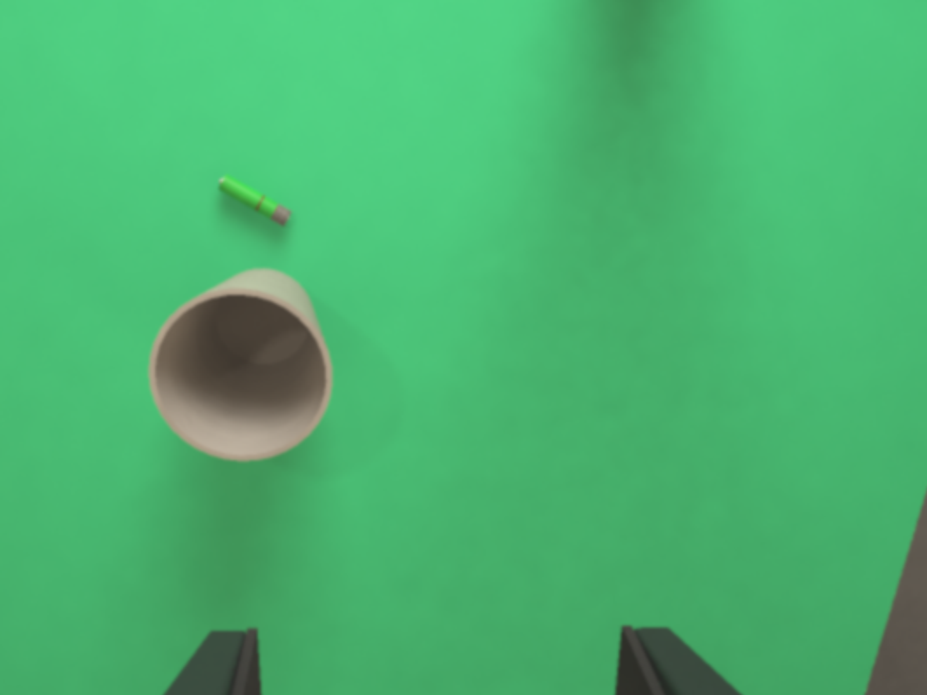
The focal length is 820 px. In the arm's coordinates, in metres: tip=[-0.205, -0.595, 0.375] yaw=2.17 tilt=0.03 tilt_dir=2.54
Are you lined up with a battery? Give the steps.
Battery: at (253, 199)
Where the gripper would land: (374, 247)
Offset right in the image ≈ -0.071 m
Offset up in the image ≈ 0.032 m
Image right, in the arm's axes = (cos(yaw), sin(yaw)) = (cos(2.17), sin(2.17)) = (-0.564, 0.826)
Image up, in the arm's axes = (-sin(yaw), cos(yaw)) = (-0.826, -0.564)
Move = offset right × image right + offset up × image up = -0.071 × (-0.564, 0.826) + 0.032 × (-0.826, -0.564) = (0.014, -0.077) m
Goal = tip + move = (-0.205, -0.595) + (0.014, -0.077) = (-0.191, -0.672) m
Distance to move = √(0.014² + (-0.077)²) = 0.078 m
Lined up (within 0.02 m)? 0.078 ≥ 0.02, so no
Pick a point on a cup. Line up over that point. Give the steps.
Cup: at (243, 368)
Where the gripper would land: (374, 247)
Offset right in the image ≈ -0.082 m
Offset up in the image ≈ -0.071 m
Image right, in the arm's axes = (cos(yaw), sin(yaw)) = (cos(2.17), sin(2.17)) = (-0.564, 0.826)
Image up, in the arm's axes = (-sin(yaw), cos(yaw)) = (-0.826, -0.564)
Move = offset right × image right + offset up × image up = -0.082 × (-0.564, 0.826) + (-0.071) × (-0.826, -0.564) = (0.105, -0.028) m
Goal = tip + move = (-0.205, -0.595) + (0.105, -0.028) = (-0.100, -0.623) m
Distance to move = √(0.105² + (-0.028)²) = 0.109 m
Lined up before the move (within 0.02 m)? 0.109 ≥ 0.02, so no
